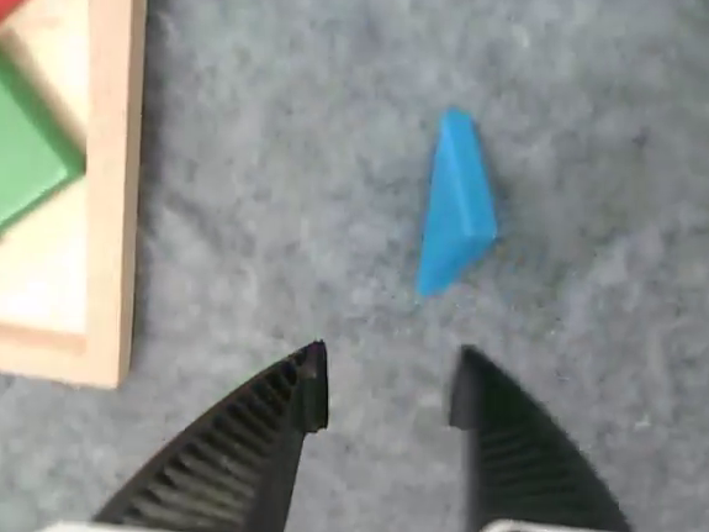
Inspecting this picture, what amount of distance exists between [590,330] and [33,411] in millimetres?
171

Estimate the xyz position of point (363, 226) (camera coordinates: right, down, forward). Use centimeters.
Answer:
(0.2, -1.1, 15.2)

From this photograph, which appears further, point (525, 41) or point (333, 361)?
point (333, 361)

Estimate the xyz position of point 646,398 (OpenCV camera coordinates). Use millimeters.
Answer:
(88, 40, 168)

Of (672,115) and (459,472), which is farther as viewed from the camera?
(459,472)

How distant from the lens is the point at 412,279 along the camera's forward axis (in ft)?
0.514

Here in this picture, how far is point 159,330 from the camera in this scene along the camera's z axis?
0.164 m

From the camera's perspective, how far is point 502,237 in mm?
152

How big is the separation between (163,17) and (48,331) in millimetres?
91

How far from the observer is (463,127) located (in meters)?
0.140

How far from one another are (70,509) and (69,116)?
0.429 ft

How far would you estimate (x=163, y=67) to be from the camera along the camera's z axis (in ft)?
0.457

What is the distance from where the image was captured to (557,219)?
150 millimetres

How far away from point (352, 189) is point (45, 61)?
0.081 meters

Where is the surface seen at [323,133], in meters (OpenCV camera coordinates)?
(-0.008, -0.034, 0.144)

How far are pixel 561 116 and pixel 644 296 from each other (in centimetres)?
5.7

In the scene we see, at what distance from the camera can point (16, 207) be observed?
14.4 centimetres

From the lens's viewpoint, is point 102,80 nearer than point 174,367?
Yes

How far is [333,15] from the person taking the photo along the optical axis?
0.440 ft

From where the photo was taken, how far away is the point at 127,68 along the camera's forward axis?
0.433 feet

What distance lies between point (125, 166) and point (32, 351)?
6.1cm
